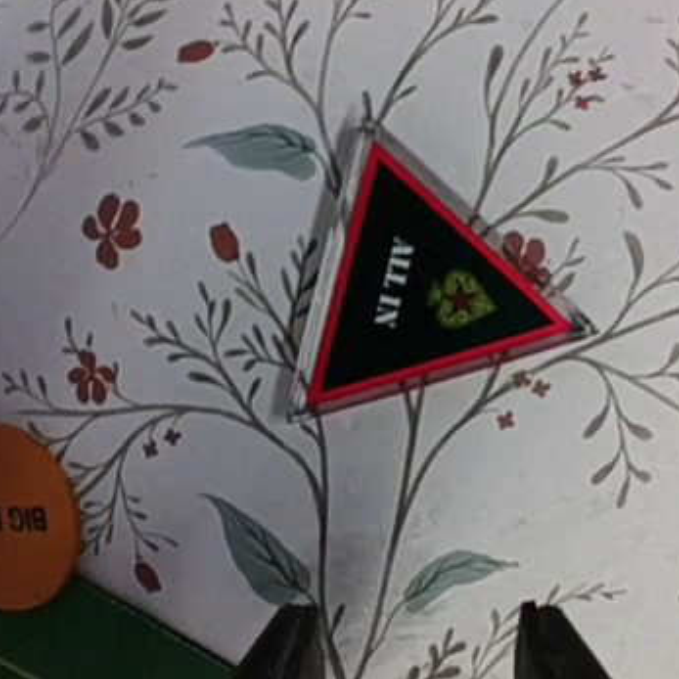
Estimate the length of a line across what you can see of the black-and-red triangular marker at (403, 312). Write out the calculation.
True size: about 5.2 cm
Edges: (311, 411), (477, 234)
Size in pixels = sqrt((477 - 311)^2 + (411 - 234)^2) = 243 px
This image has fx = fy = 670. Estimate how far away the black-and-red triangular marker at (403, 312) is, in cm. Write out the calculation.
Distance = focal length * true size / size in pixels = 670 * 5.2 / 243 = 14.3 cm
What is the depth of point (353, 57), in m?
0.150
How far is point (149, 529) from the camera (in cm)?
14.3
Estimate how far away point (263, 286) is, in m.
0.147
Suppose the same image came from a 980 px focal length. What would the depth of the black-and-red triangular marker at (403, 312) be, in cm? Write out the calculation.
Distance = focal length * true size / size in pixels = 980 * 5.2 / 243 = 21.0 cm
